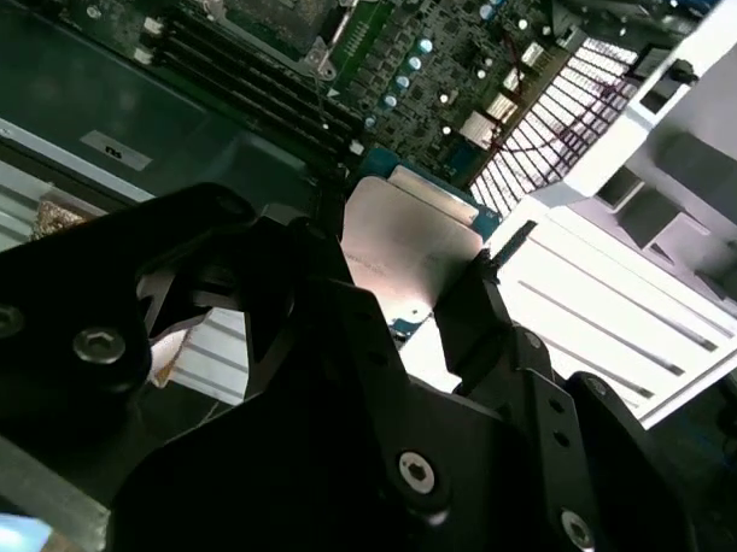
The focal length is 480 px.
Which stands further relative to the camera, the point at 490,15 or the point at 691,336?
the point at 691,336

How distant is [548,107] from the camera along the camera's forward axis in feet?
0.898

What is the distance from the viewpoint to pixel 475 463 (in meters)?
0.076

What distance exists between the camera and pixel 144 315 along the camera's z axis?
8.6 centimetres

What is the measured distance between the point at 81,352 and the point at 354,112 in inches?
11.70

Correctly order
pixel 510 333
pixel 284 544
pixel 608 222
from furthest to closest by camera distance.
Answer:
1. pixel 608 222
2. pixel 510 333
3. pixel 284 544

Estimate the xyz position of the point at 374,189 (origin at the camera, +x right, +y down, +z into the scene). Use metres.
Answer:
(0.002, -0.024, 0.131)

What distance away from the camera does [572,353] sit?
19.01 inches

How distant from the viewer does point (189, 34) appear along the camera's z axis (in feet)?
0.994

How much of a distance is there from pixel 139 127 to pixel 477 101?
0.214 metres

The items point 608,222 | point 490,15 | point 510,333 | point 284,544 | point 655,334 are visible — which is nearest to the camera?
point 284,544

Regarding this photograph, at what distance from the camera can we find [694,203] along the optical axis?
382mm

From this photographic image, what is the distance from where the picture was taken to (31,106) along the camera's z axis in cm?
22.2

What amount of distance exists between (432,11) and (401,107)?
0.062 meters

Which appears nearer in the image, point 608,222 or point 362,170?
point 362,170

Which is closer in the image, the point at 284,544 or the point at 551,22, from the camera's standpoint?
the point at 284,544

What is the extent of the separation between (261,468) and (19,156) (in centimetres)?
42.7

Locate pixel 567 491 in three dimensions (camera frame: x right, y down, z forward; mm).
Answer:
(30, 33, 73)

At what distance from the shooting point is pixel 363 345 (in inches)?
3.10

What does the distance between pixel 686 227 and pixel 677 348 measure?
148 mm

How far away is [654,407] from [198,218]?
573mm

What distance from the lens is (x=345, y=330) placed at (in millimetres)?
79

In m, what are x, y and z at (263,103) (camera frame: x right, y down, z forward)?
(-0.072, -0.120, 0.328)
